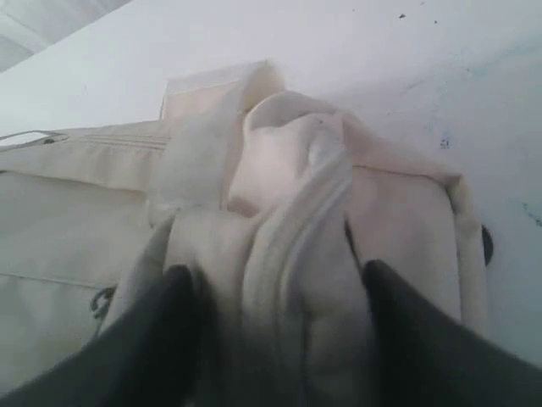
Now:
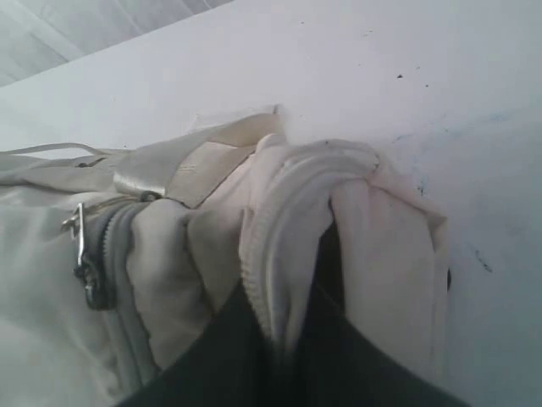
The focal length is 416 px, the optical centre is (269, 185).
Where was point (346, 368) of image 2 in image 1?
on the gripper
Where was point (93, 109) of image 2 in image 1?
[64, 100]
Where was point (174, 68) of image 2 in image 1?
[145, 43]
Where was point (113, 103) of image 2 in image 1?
[85, 90]
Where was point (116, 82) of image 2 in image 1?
[85, 67]
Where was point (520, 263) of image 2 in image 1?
out of view
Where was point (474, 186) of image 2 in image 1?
[509, 129]
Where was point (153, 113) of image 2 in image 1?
[129, 95]
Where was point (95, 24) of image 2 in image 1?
[56, 8]
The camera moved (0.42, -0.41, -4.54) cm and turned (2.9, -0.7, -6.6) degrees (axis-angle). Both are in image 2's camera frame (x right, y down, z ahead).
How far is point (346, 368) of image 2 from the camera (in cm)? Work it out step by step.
Match in image 1: it moves with the camera, so can't triangulate
Depth by eye ≈ 6.8 cm
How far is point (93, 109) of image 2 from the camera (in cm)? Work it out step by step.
Match in image 1: (64, 100)
Lens distortion: small
Corrected for the turn = (64, 100) rotated by (-2.9, 0.7, 6.6) degrees = (82, 100)
Disparity in x = 82 - 93 = -11 px
Pixels from centre = 82 - 269 = -187 px
Depth = (focal length * move right - pixels from centre * move ahead) / disparity = (416 * 0.42 - (-187) * (-4.54)) / (-11) = (174.72 - 848.98) / (-11) = -674.26 / (-11) = 61.3 cm
